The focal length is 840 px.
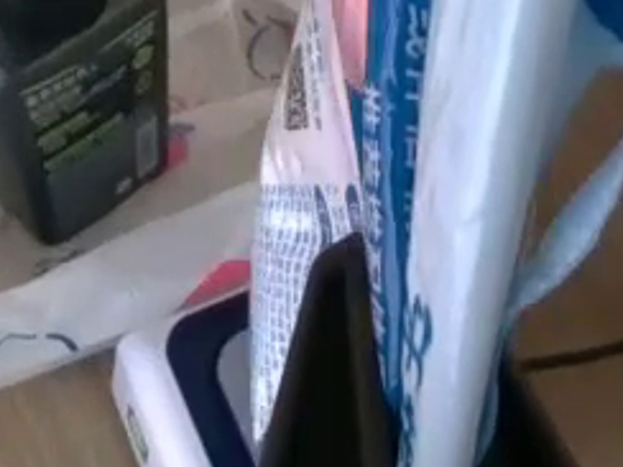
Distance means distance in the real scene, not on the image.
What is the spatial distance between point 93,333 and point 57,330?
0.036 feet

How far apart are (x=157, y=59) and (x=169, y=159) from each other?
0.062m

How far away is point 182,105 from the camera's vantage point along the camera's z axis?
347 millimetres

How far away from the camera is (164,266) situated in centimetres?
25.7

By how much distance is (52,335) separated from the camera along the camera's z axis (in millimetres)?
251

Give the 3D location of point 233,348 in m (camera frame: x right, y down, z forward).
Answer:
(-0.024, 0.035, 0.252)

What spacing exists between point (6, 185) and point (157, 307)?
0.076m

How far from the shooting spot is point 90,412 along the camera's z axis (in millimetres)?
288

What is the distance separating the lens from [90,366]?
0.970 feet

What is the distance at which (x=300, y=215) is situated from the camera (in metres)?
0.132

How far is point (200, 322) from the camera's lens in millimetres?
254

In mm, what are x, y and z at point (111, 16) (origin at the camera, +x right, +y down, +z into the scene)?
(-58, -63, 250)

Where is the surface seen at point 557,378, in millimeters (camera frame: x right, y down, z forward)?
(98, 58, 330)

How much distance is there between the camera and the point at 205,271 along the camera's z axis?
0.859 feet

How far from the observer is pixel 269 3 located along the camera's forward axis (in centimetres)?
36.2

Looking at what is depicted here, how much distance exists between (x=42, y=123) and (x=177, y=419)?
10.0 centimetres
